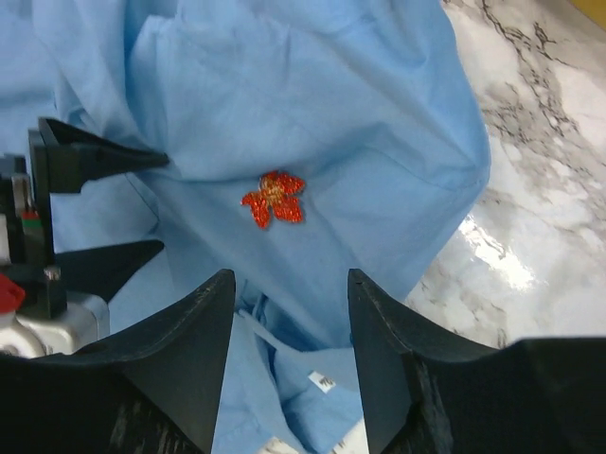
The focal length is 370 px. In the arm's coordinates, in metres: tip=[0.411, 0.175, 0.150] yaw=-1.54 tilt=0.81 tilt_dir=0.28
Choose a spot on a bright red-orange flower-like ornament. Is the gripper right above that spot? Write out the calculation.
Bright red-orange flower-like ornament: at (278, 186)
Going straight down, the gripper lands at: (340, 240)
Gap right in the image: about -0.044 m
Gap up in the image: about 0.038 m
Image right, in the arm's axes = (cos(yaw), sin(yaw)) = (cos(-1.54), sin(-1.54)) = (0.031, -1.000)
Image up, in the arm's axes = (-sin(yaw), cos(yaw)) = (1.000, 0.031)
Move = gap right * image right + gap up * image up = -0.044 * (0.031, -1.000) + 0.038 * (1.000, 0.031) = (0.037, 0.045) m
New position = tip + move = (0.411, 0.175) + (0.037, 0.045) = (0.448, 0.220) m
Length of the move = sqrt(0.037^2 + 0.045^2) = 0.058 m
Lined up (within 0.02 m)? 0.058 >= 0.02, so no
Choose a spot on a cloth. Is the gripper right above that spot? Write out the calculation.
Cloth: at (346, 95)
Going straight down, the gripper lands at: (340, 240)
Gap right in the image: about 0.008 m
Gap up in the image: about 0.095 m
Image right, in the arm's axes = (cos(yaw), sin(yaw)) = (cos(-1.54), sin(-1.54)) = (0.031, -1.000)
Image up, in the arm's axes = (-sin(yaw), cos(yaw)) = (1.000, 0.031)
Move = gap right * image right + gap up * image up = 0.008 * (0.031, -1.000) + 0.095 * (1.000, 0.031) = (0.095, -0.005) m
New position = tip + move = (0.411, 0.175) + (0.095, -0.005) = (0.506, 0.170) m
Length of the move = sqrt(0.095^2 + (-0.005)^2) = 0.095 m
Lined up (within 0.02 m)? 0.095 >= 0.02, so no
